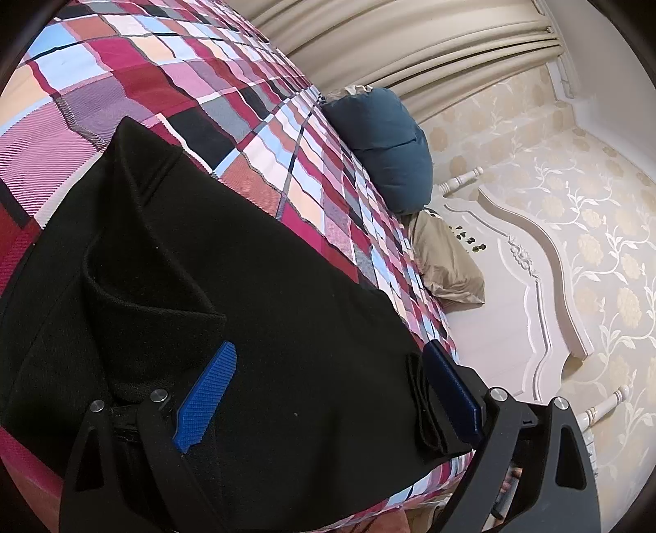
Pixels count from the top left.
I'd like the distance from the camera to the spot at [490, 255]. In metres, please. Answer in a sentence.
Looking through the camera, the spot at [490, 255] is about 0.951m away.

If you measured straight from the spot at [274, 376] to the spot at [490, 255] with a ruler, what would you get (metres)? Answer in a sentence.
The distance separating the spot at [274, 376] and the spot at [490, 255] is roughly 1.126m.

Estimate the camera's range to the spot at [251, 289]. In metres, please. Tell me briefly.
The depth at the spot at [251, 289] is 0.137m.

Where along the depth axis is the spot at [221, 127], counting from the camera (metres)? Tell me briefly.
The camera is separated from the spot at [221, 127] by 0.183m.

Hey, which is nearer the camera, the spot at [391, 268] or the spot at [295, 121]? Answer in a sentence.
In the depth comparison of the spot at [391, 268] and the spot at [295, 121], the closer one is the spot at [295, 121].

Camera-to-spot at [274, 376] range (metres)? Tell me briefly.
The depth of the spot at [274, 376] is 0.127m.

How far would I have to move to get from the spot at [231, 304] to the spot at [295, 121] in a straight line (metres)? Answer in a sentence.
distance from the spot at [231, 304] to the spot at [295, 121] is roughly 0.410m

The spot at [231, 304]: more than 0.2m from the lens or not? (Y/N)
N

